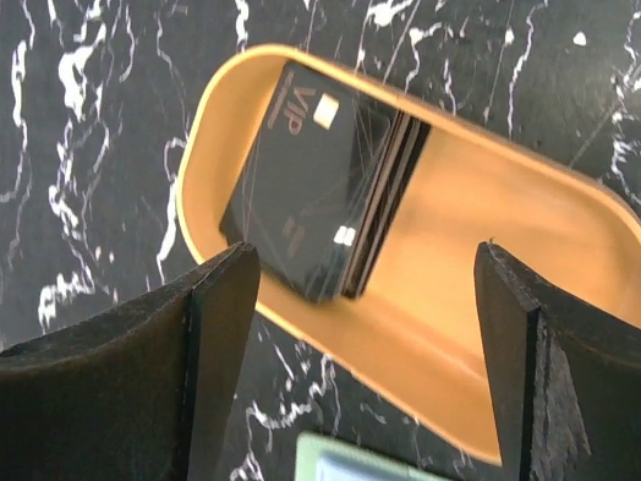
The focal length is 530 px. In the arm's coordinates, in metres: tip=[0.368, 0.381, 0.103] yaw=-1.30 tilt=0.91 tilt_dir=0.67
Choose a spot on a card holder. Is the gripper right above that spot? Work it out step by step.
Card holder: at (338, 145)
Where the gripper would land: (455, 225)
Gap right in the image ≈ -0.040 m
Gap up in the image ≈ 0.033 m
Image right, in the arm's axes = (cos(yaw), sin(yaw)) = (cos(-1.30), sin(-1.30)) = (0.267, -0.964)
Image up, in the arm's axes = (-sin(yaw), cos(yaw)) = (0.964, 0.267)
Move = gap right · image right + gap up · image up = -0.040 · (0.267, -0.964) + 0.033 · (0.964, 0.267) = (0.021, 0.047) m
Goal = tip + move = (0.368, 0.381) + (0.021, 0.047) = (0.389, 0.428) m
Length of the move = √(0.021² + 0.047²) = 0.051 m
Lined up (within 0.02 m)? 0.051 ≥ 0.02, so no
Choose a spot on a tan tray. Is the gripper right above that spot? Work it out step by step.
Tan tray: at (488, 192)
Where the gripper would land: (455, 225)
Gap right in the image ≈ 0.014 m
Gap up in the image ≈ 0.014 m
Image right, in the arm's axes = (cos(yaw), sin(yaw)) = (cos(-1.30), sin(-1.30)) = (0.267, -0.964)
Image up, in the arm's axes = (-sin(yaw), cos(yaw)) = (0.964, 0.267)
Move = gap right · image right + gap up · image up = 0.014 · (0.267, -0.964) + 0.014 · (0.964, 0.267) = (0.017, -0.010) m
Goal = tip + move = (0.368, 0.381) + (0.017, -0.010) = (0.385, 0.371) m
Length of the move = √(0.017² + (-0.010)²) = 0.01972 m
Lined up (within 0.02 m)? 0.01972 < 0.02, so yes
